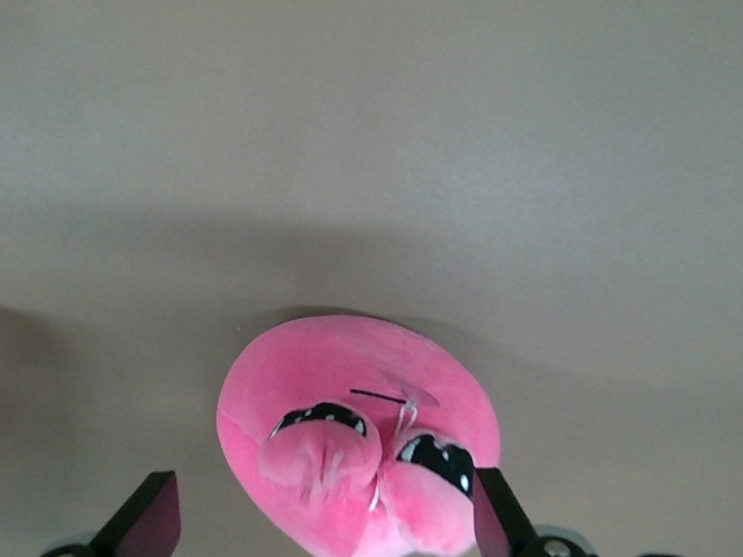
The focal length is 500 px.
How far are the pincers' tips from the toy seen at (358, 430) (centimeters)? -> I estimate 8.2 cm.
